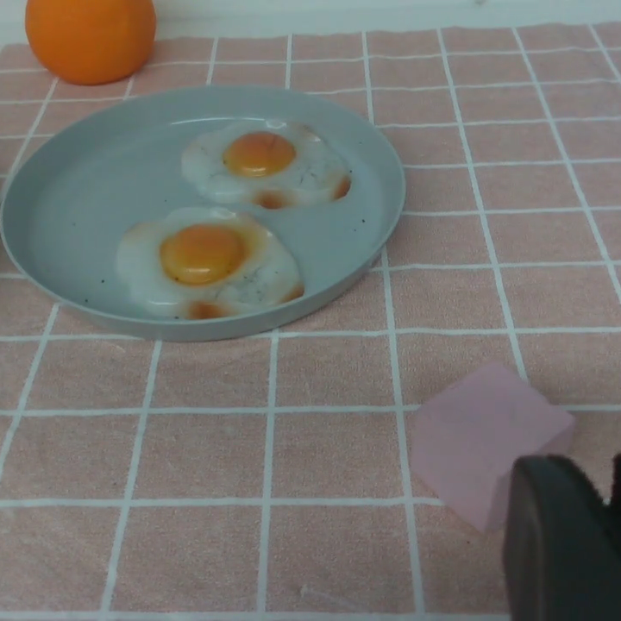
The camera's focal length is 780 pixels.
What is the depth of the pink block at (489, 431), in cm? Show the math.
Actual size ~ 4.6 cm
Endpoints: (436, 493), (529, 386)
Apparent size = sqrt((529 - 436)**2 + (493 - 386)**2) = 142 px
Distance from the camera = focal length * actual size / apparent size = 780 * 4.6 / 142 = 25.3 cm
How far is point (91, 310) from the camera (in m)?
0.312
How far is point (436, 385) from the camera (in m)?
0.298
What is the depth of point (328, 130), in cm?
41.5
